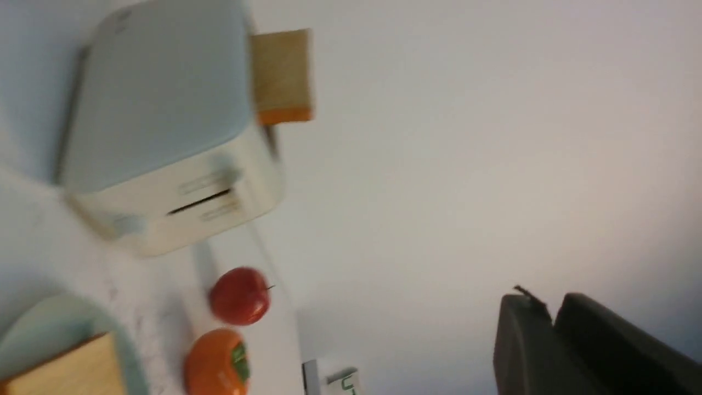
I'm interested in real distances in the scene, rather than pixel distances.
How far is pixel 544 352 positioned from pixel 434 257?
1.066 metres

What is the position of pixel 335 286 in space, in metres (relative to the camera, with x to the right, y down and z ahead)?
(-0.043, 0.194, 1.156)

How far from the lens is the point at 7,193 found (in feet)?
1.180

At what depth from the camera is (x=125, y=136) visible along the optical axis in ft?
1.314

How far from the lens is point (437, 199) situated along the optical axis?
1.029m

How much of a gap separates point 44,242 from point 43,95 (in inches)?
5.25

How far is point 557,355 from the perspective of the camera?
8.5cm

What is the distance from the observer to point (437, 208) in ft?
3.419

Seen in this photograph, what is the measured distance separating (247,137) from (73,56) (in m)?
0.231

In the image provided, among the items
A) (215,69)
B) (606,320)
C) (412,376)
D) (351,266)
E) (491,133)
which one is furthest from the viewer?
(412,376)

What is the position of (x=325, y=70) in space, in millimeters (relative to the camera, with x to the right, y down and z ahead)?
(-47, -216, 802)

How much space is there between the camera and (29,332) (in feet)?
1.127

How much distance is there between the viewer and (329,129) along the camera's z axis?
88.1 cm

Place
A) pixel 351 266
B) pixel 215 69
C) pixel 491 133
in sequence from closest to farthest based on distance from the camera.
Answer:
pixel 215 69 → pixel 491 133 → pixel 351 266

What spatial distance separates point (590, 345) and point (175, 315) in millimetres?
559

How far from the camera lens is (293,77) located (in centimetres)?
48.2

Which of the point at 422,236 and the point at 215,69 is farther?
the point at 422,236

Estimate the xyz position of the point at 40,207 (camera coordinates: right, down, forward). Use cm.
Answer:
(-24.7, 0.3, 39.1)

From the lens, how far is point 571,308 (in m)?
0.110

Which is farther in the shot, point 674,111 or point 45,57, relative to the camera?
point 674,111

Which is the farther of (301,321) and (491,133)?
(301,321)

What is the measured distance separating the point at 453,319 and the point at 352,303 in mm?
288

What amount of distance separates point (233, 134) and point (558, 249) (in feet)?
3.246
